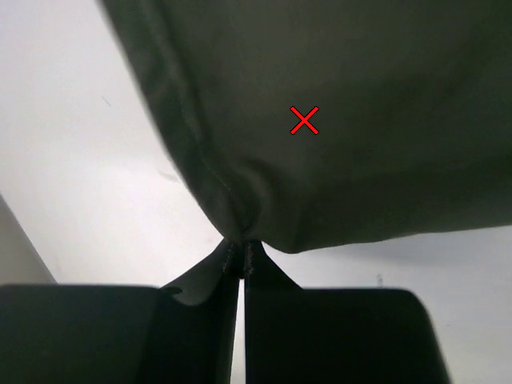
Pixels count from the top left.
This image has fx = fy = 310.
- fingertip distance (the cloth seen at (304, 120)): 6.0 cm
